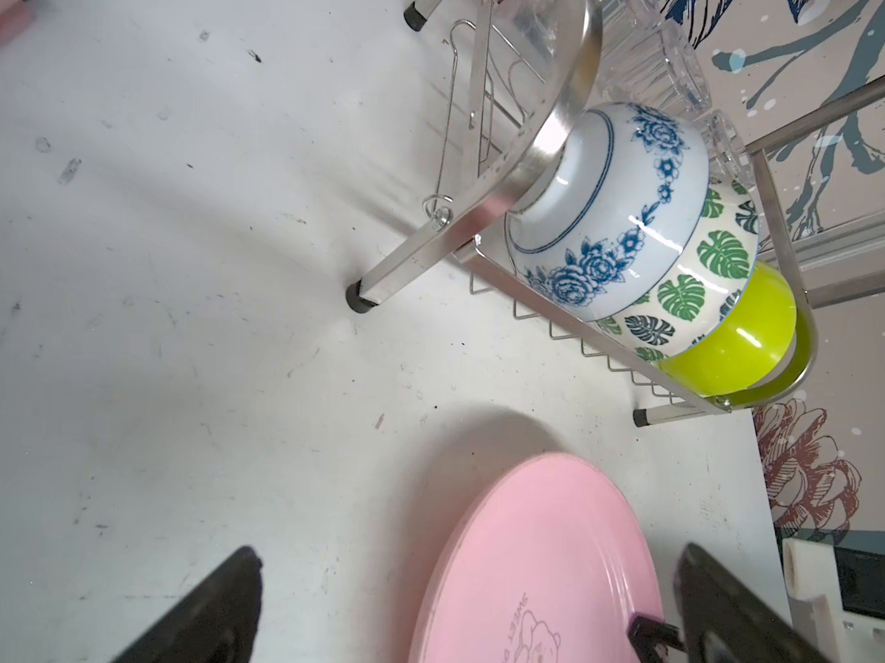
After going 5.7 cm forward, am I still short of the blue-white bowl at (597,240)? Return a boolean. true
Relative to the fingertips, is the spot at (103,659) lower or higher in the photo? The spot at (103,659) is lower in the photo.
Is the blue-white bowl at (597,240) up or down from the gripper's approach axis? Move the gripper up.
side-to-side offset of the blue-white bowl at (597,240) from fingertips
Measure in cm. It comes to 6.3 cm right.
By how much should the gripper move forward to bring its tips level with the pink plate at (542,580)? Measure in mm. The pink plate at (542,580): 96 mm.
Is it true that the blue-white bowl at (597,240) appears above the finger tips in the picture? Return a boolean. True.
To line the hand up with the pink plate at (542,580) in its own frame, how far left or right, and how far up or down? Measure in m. Go 0.046 m right and 0.150 m down.
